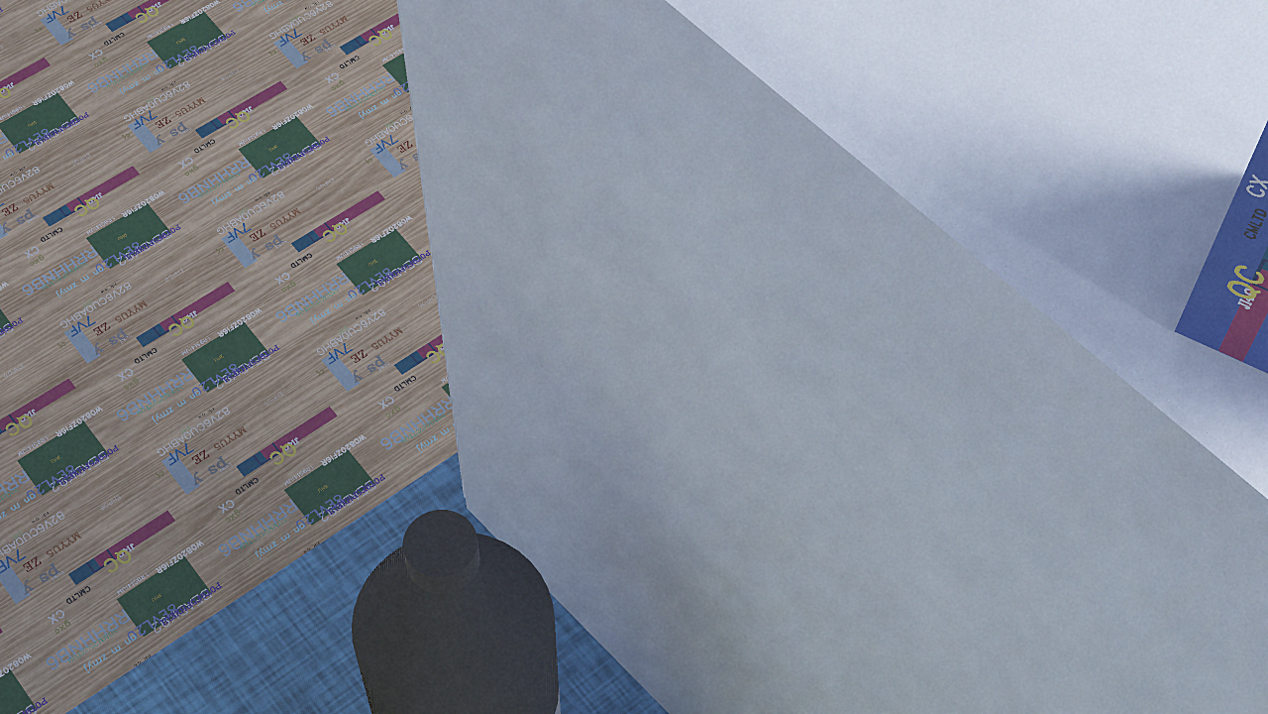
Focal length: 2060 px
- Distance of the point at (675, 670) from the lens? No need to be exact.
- Approximately 42 inches.
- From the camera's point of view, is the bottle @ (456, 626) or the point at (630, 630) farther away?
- The point at (630, 630).
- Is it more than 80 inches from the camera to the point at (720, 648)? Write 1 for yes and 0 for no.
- 0
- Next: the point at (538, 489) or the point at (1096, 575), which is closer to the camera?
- The point at (1096, 575).
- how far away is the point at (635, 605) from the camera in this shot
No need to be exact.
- Approximately 41 inches.
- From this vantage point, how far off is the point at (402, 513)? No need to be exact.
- Approximately 46 inches.
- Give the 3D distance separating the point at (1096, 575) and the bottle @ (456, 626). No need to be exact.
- Approximately 12 inches.
